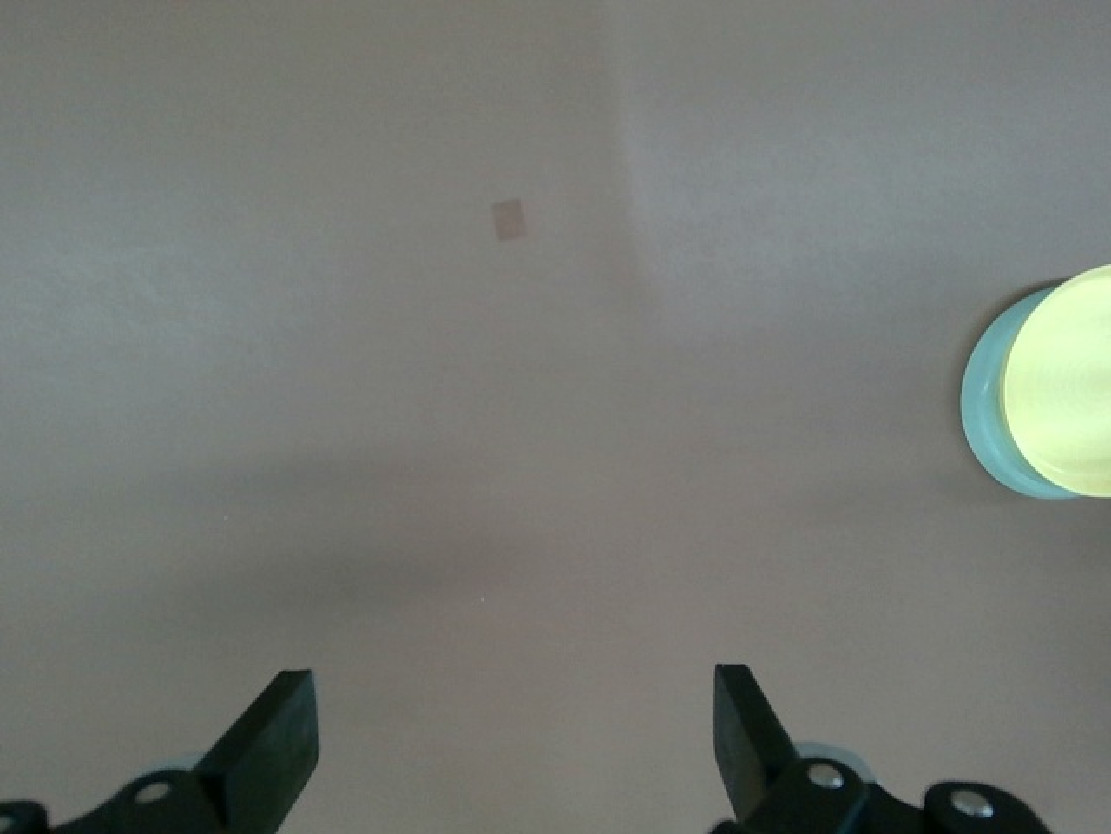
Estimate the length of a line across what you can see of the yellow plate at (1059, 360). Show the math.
Actual span ≈ 15.7 cm
Opposite edges: (1056, 289), (1056, 483)
Span in the image = 483 − 289 = 194 px
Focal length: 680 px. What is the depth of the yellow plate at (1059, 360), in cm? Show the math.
Depth = focal length × actual span ÷ span in the image = 680 × 15.7 ÷ 194 = 55.0 cm
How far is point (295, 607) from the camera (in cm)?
58.3
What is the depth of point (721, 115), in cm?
52.8
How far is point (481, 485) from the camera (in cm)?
56.9
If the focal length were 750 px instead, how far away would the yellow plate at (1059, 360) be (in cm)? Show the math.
Depth = focal length × actual span ÷ span in the image = 750 × 15.7 ÷ 194 = 60.7 cm
